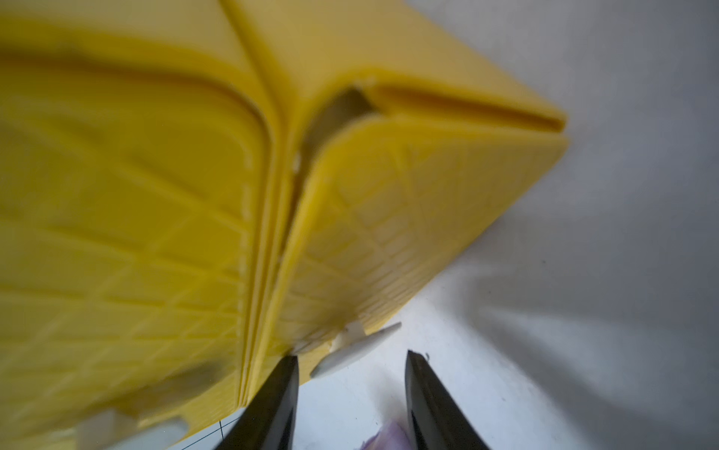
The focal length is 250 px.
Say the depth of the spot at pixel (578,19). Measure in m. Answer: The depth is 0.061 m.
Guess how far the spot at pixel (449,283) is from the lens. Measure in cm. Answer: Its depth is about 10.5 cm.
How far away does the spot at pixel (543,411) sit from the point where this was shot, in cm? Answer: Close to 8.1 cm.
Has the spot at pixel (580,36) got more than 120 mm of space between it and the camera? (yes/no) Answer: no
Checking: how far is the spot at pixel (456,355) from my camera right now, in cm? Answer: Close to 10.7 cm.
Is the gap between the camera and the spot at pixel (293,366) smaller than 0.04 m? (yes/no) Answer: no
